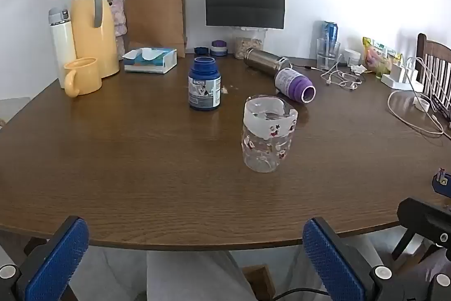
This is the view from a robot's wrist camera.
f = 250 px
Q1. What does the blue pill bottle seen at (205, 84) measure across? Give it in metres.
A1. about 0.061 metres

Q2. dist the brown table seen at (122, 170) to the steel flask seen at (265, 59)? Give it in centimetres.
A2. about 51.6 centimetres

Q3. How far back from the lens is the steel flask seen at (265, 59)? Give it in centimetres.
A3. about 66.7 centimetres

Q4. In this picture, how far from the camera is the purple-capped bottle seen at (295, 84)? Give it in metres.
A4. about 0.506 metres

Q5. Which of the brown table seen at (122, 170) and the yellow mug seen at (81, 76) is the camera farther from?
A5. the yellow mug

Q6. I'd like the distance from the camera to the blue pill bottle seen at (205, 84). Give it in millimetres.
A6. about 466 millimetres

